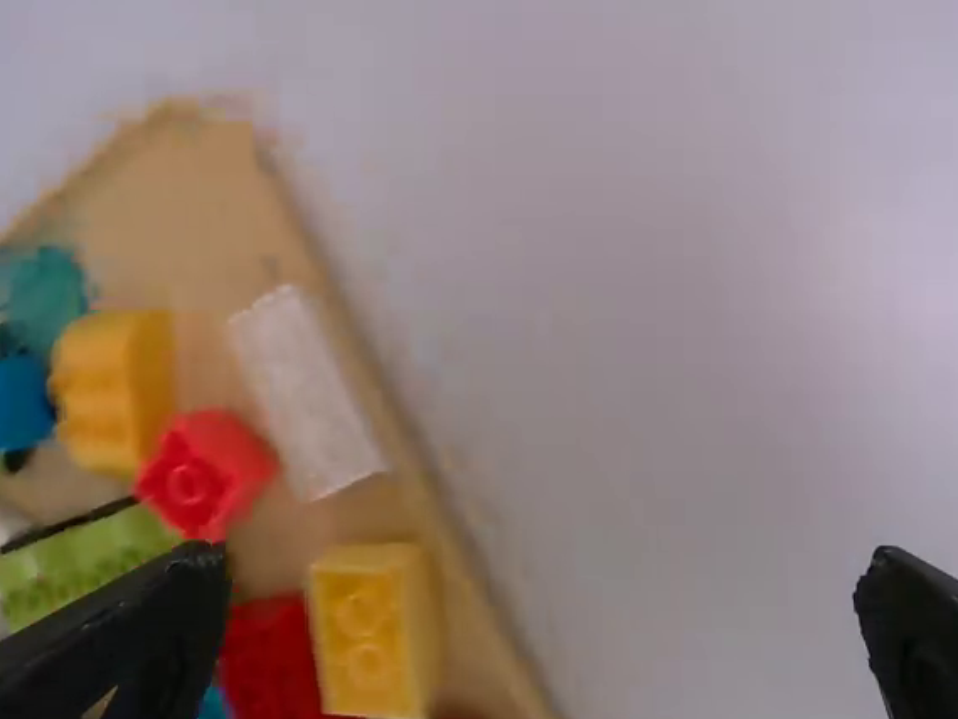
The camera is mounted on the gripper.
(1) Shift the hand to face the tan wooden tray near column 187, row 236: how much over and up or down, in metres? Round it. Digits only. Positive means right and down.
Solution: (-0.12, -0.01)
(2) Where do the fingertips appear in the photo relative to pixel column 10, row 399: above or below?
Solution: below
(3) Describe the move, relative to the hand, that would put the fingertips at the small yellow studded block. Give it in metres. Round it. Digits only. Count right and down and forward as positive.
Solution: (-0.05, +0.09, +0.07)
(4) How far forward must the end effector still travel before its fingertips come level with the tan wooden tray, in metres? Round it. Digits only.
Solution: 0.15
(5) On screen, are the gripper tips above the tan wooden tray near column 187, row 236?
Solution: no
